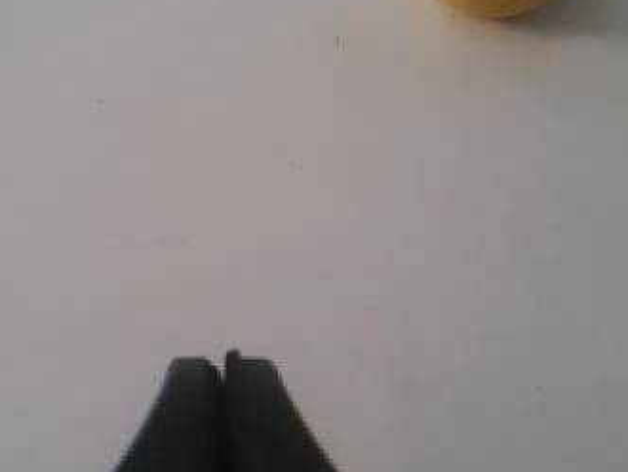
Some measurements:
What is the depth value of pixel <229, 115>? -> Around 12.1 in.
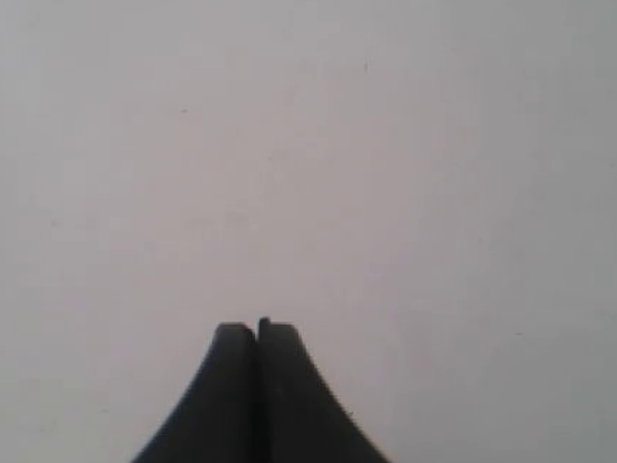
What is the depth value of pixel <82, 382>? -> Around 9.1 in.
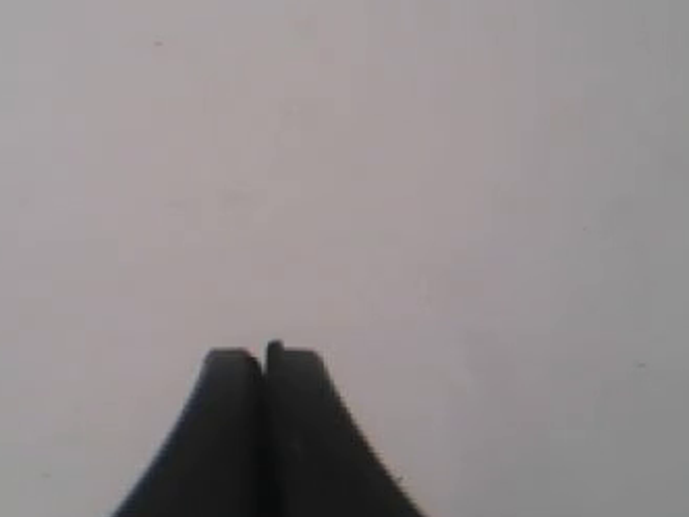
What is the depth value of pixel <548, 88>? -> Around 11.7 in.
